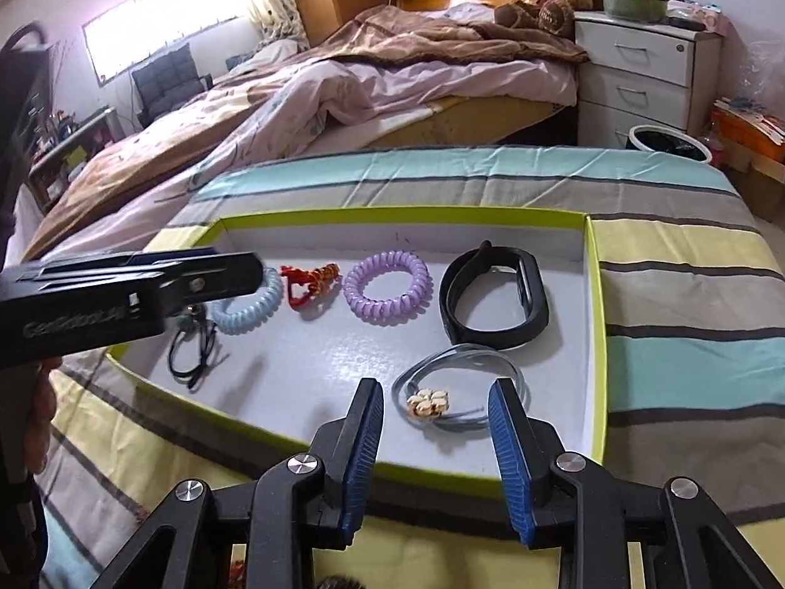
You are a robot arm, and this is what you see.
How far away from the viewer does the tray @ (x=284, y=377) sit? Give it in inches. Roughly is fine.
~8 in
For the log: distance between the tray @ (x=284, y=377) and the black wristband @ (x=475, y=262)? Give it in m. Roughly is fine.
~0.12 m
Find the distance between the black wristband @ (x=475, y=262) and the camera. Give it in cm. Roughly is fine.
~21 cm
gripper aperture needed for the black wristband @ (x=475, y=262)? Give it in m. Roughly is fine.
~0.05 m
